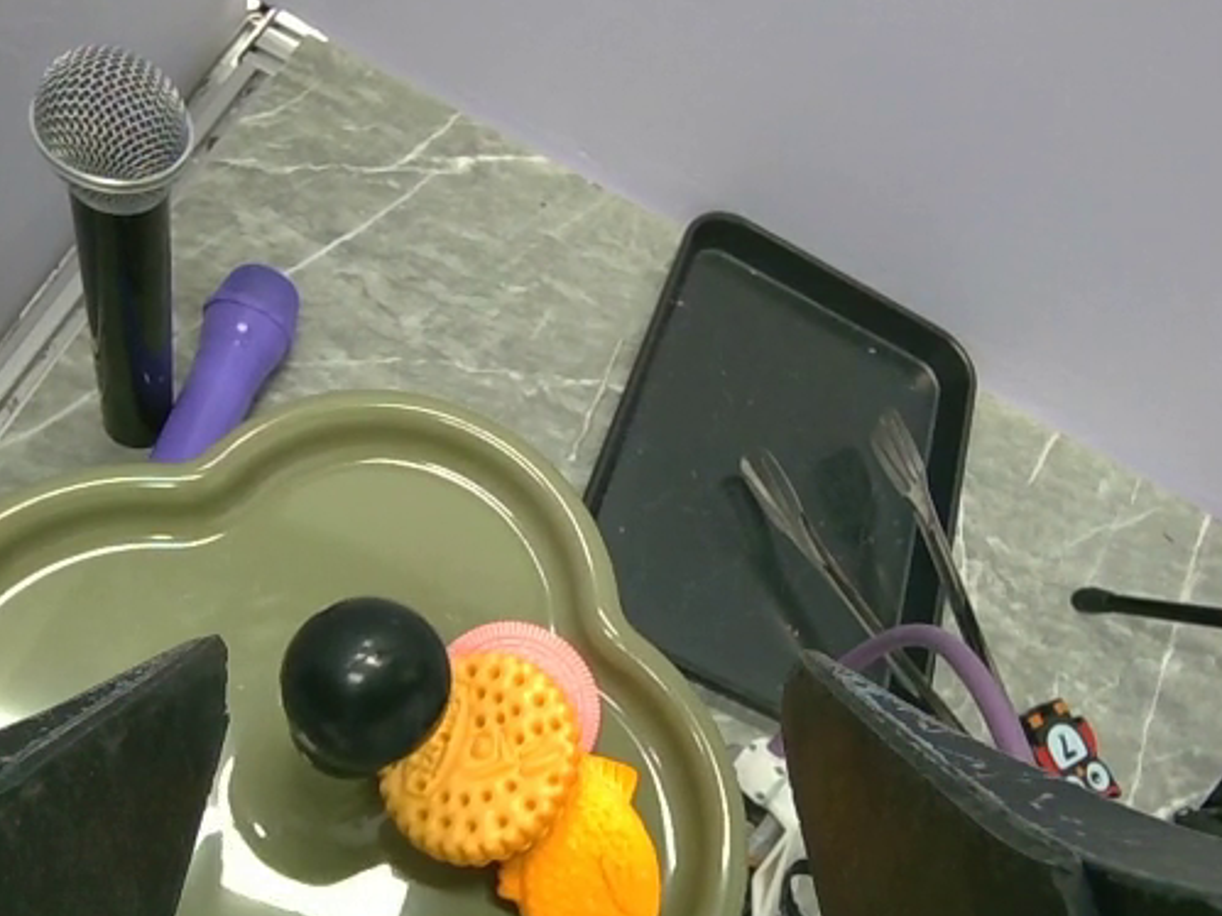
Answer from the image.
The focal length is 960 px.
In a mirrored copy of the camera image, which side of the microphone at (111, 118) would the orange round biscuit at (491, 777) appear on: left or right?
[A] left
[B] right
A
Which way does the microphone slide in the picture if it's pulled toward the black knob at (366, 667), left or right?
[A] right
[B] left
A
Dragging both straight at the camera, does the microphone reach it after the orange round biscuit at (491, 777)?
[A] no
[B] yes
B
Looking from the camera, where would a wedge on the orange fish pastry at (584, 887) stop it from drifting sideways into the black knob, left or right?
[A] right
[B] left
B
At a constant speed, which of the microphone or the black knob would the camera reach later if heading straight for it?
[A] the microphone
[B] the black knob
A
